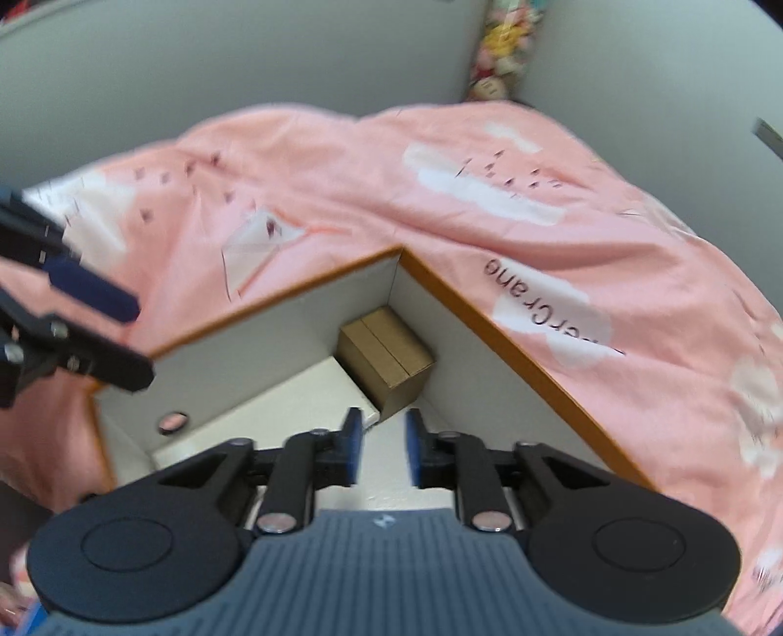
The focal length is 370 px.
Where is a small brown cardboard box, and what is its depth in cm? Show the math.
Position in the image: (379, 352)
Edge pixels: (354, 380), (416, 336)
Size in pixels = √((416 - 354)² + (380 - 336)²) = 76 px
Actual size ≈ 5.5 cm
Distance = focal length × actual size / size in pixels = 370 × 5.5 / 76 = 26.8 cm
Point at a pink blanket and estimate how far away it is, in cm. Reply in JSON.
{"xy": [648, 325], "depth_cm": 31.0}
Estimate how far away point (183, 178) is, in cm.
33.9
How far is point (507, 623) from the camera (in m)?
0.03
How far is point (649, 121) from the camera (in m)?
1.17
